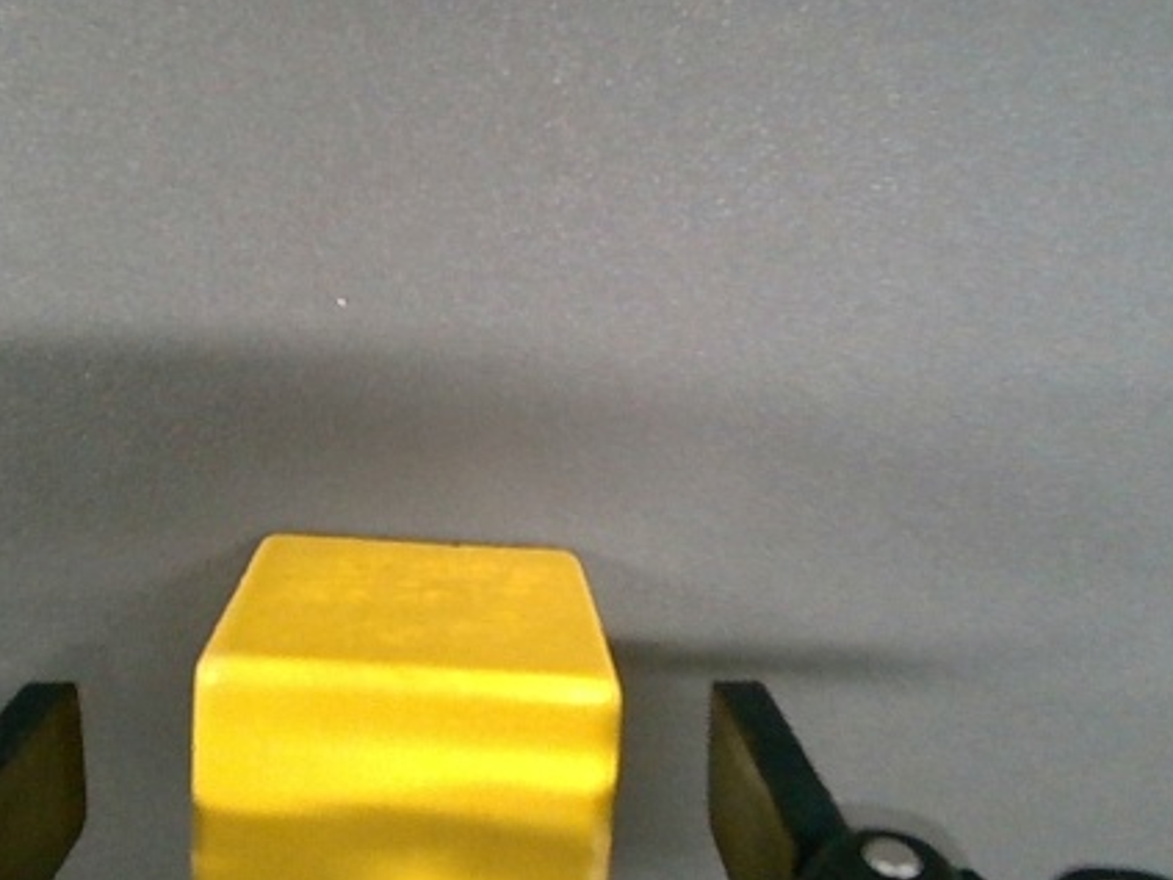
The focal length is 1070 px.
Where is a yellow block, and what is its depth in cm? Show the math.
Pixel: (410, 704)
Opposite edges: (194, 768), (614, 773)
Span in the image = √((614 − 194)² + (773 − 768)²) = 420 px
Actual span ≈ 4.7 cm
Depth = focal length × actual span ÷ span in the image = 1070 × 4.7 ÷ 420 = 12.0 cm
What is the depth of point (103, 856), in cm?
17.4
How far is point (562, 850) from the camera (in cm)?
12.2
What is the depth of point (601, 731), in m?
0.121
